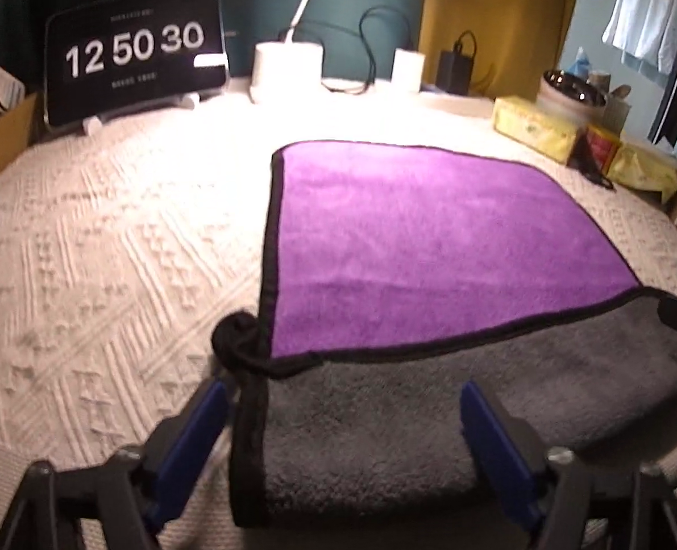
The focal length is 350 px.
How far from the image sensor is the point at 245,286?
17.5cm

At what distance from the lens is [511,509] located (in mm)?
62

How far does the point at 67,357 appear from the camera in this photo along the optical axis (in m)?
0.13

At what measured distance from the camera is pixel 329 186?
0.25 metres

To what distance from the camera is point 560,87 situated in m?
0.42

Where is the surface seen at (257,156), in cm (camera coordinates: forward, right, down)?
(28.1, -6.9, -10.2)

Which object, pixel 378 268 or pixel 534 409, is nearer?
pixel 534 409

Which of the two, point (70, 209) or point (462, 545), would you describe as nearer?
point (462, 545)

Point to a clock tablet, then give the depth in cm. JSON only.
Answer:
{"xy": [134, 54], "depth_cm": 32.2}

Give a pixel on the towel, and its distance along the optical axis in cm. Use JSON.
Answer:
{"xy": [418, 233], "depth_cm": 21.8}

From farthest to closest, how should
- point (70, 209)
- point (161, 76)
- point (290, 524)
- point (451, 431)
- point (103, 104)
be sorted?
point (161, 76)
point (103, 104)
point (70, 209)
point (451, 431)
point (290, 524)

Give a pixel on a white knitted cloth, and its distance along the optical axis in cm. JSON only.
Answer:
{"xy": [88, 267], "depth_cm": 17.0}

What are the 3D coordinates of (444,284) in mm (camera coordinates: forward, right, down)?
(186, 58, 5)

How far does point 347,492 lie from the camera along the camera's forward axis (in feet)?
0.28

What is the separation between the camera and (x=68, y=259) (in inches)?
6.77

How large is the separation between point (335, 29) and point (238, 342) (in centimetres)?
47.6

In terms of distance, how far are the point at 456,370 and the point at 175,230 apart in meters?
0.18

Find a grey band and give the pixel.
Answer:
[447,409]

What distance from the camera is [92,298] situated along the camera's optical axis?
154 mm

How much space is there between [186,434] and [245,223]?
0.510ft

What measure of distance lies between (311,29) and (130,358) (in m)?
0.48
